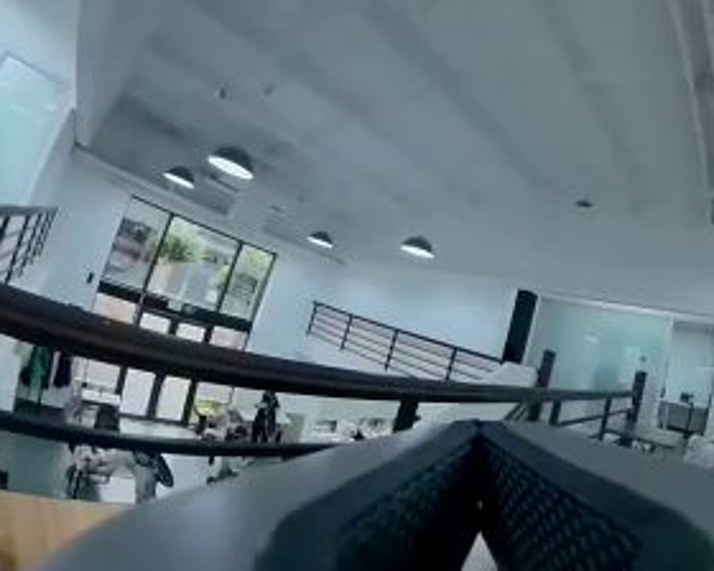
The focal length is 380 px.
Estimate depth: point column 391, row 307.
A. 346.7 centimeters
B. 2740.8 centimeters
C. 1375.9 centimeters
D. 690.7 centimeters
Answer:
D
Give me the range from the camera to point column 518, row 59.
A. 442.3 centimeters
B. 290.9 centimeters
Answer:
B
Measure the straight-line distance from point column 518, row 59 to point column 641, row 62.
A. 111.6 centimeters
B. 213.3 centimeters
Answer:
A
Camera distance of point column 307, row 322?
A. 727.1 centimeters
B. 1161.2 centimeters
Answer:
A
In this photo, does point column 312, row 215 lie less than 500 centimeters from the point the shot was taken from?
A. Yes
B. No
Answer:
B
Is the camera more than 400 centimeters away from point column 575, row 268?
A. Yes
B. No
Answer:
A
